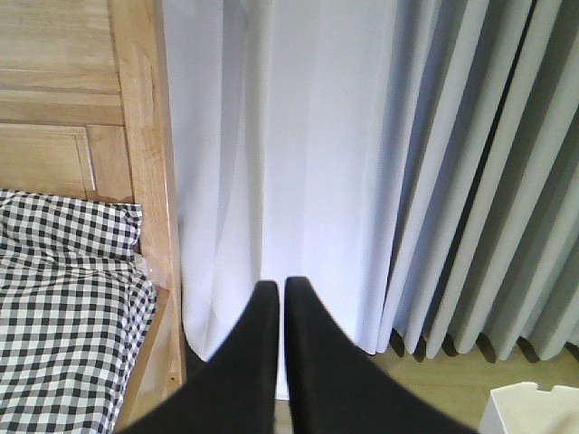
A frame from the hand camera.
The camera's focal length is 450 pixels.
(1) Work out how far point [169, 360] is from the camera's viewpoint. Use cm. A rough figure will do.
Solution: 95 centimetres
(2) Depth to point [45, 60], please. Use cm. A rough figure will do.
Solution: 69 centimetres
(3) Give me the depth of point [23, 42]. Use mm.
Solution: 683 millimetres
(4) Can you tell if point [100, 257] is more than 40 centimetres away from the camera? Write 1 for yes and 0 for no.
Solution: 1
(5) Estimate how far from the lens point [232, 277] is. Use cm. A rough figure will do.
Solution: 96 centimetres
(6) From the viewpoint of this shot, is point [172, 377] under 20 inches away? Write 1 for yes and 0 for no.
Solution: 0
